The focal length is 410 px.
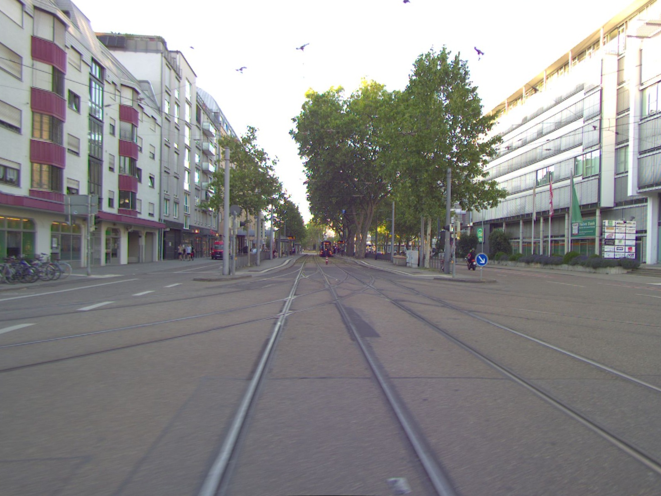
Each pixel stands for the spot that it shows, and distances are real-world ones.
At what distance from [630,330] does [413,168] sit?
22.1 m

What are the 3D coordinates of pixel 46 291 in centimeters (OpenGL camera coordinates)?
(-933, -137, -1346)

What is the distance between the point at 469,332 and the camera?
25.3 feet

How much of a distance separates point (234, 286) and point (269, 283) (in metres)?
1.98

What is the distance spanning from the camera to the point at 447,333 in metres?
7.68

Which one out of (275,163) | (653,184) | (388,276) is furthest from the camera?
(653,184)

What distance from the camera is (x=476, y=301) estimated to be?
12.5 m

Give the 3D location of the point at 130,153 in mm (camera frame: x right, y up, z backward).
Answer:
(-16778, 7645, -34381)

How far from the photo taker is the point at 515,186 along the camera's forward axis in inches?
2459

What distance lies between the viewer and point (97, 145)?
101 feet

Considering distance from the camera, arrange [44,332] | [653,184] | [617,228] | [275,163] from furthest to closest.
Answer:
[653,184], [617,228], [275,163], [44,332]

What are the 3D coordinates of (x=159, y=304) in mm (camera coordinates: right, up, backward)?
(-4449, -1400, -10611)

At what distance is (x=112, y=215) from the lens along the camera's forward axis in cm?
3086

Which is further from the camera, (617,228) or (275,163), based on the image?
(617,228)

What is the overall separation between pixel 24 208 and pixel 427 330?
24.2 meters

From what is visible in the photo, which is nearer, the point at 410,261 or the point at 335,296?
the point at 335,296

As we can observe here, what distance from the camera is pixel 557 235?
5472 cm

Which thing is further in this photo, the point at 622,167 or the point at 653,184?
the point at 622,167

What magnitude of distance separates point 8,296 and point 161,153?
115 feet

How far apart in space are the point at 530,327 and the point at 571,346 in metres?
1.73

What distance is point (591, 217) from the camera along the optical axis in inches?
1834

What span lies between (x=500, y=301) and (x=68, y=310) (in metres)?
11.7

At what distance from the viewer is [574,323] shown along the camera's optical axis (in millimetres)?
8912
